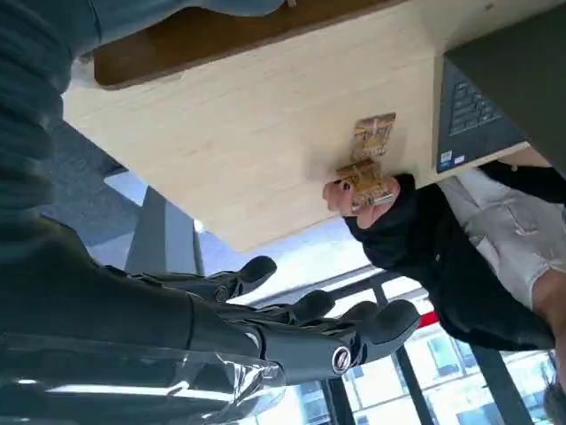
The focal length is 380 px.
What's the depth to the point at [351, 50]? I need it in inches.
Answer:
14
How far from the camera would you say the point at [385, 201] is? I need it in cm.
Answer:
54
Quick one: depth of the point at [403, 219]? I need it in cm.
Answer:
61
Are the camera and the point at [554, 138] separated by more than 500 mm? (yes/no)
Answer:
no
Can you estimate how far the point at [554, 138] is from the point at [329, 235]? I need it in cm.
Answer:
234
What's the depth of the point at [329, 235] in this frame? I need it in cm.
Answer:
258
